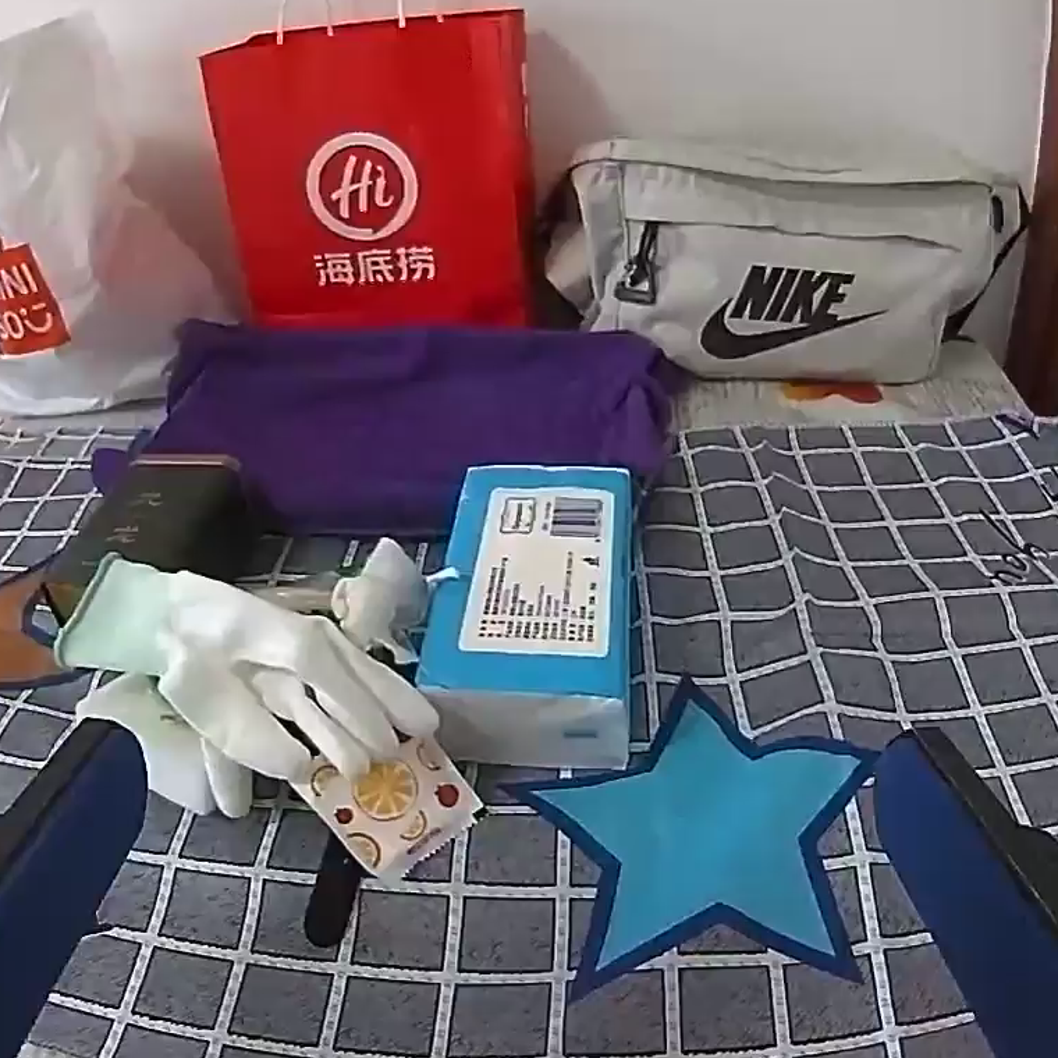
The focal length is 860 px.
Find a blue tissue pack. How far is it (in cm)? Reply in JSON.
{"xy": [521, 675], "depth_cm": 35.2}
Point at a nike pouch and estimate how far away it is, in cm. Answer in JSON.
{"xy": [753, 266], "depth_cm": 60.1}
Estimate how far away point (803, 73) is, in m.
0.647
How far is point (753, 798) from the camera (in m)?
0.346
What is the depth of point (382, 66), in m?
0.556
